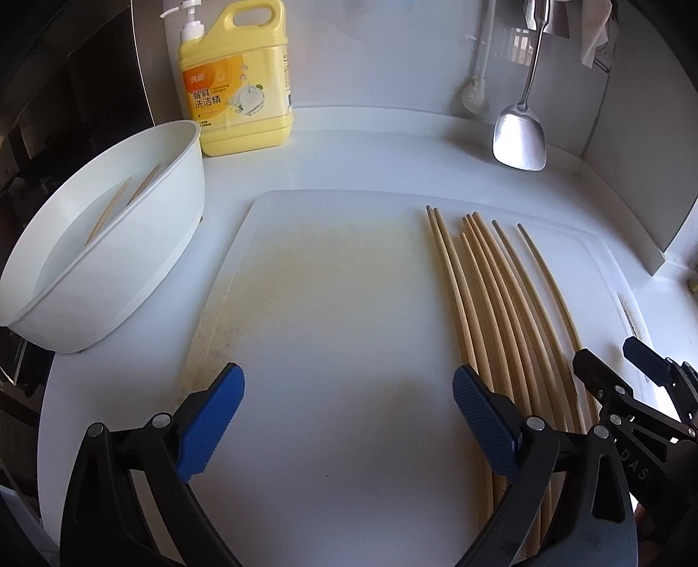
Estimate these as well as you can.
Distance of point (x=207, y=267) from the lens?
186mm
Along the viewing direction, how far away is point (x=440, y=335)?
142mm
Say the depth of point (x=234, y=143).
295mm
Find which of point (x=542, y=404) and point (x=479, y=172) lies farther from the camera.
point (x=479, y=172)
What's the camera's distance to point (x=278, y=76)?
236mm
Please tell me the depth of point (x=512, y=386) as seen from the camera.
120mm
how far is it point (x=440, y=335) to point (x=234, y=143)
338mm
